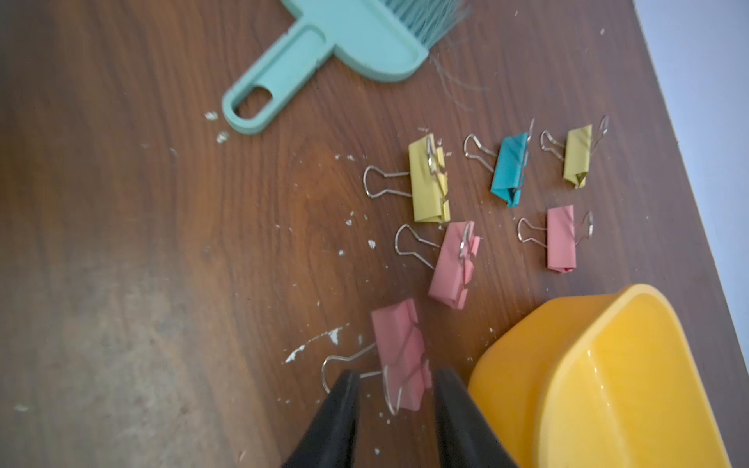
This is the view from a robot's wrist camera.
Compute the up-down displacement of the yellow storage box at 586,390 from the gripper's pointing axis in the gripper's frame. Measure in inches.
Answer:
down 5.2 inches
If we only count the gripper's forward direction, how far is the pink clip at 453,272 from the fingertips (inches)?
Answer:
3.4 inches
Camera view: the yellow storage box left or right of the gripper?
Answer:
right
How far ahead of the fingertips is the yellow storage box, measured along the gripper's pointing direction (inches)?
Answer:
3.6 inches
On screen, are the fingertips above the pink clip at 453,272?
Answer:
no
